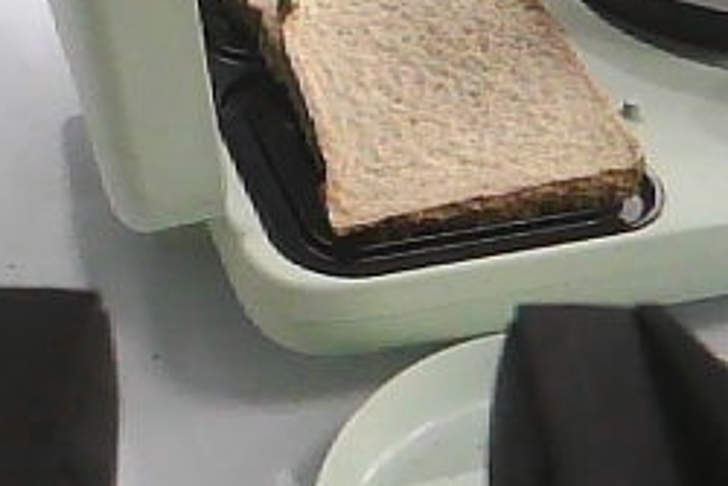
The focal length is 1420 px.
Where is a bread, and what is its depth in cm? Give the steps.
Position in the image: (455, 112)
Endpoints: (298, 101), (581, 62)
Apparent size = √((581 − 298)² + (101 − 62)²) = 286 px
Real size ≈ 10.4 cm
Depth = focal length × real size / apparent size = 1420 × 10.4 / 286 = 51.6 cm
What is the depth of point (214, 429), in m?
0.457
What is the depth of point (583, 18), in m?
0.582
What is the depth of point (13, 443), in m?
0.091
